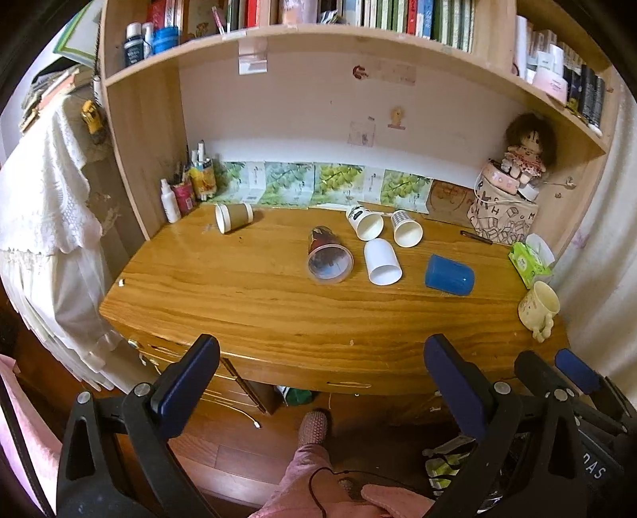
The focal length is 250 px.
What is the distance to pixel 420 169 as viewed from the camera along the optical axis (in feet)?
2.144

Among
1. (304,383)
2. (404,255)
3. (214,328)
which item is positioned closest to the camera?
(214,328)

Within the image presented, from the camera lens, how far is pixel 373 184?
711 millimetres

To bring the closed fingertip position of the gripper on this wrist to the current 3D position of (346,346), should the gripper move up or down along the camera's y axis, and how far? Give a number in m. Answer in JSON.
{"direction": "down", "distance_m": 0.097}

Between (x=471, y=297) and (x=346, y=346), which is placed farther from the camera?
(x=471, y=297)

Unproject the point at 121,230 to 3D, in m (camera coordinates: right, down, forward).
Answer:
(-0.562, -0.102, 0.522)

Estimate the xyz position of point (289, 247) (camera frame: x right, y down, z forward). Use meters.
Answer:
(-0.069, -0.044, 0.559)

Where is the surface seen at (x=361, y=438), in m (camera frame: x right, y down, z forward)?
(0.180, 0.731, 0.840)

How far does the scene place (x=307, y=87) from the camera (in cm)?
52.6

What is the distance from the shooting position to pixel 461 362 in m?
0.081

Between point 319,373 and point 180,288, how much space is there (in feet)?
1.079

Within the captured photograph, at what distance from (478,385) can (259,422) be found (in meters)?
1.073

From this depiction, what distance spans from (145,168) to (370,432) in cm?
124.0

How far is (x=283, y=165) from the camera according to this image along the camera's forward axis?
2.296 ft

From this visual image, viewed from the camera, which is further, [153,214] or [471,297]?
[153,214]

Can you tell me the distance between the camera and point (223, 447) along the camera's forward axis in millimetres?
779

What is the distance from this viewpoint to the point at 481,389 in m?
0.064

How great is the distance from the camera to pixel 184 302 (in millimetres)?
431

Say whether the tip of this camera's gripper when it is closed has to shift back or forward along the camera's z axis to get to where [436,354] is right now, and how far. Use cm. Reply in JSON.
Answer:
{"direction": "back", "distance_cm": 3.6}

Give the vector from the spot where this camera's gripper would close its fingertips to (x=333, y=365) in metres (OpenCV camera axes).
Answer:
(0.023, 0.122, 0.232)

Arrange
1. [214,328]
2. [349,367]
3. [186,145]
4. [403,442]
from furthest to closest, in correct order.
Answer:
[403,442] > [186,145] > [214,328] > [349,367]

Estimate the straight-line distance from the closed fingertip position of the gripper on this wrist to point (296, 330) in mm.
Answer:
287

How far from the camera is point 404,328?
41.3cm

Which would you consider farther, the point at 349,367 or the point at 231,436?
the point at 231,436

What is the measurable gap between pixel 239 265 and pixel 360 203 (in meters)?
0.408

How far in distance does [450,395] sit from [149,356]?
0.676 m

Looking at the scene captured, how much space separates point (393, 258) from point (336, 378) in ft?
0.828
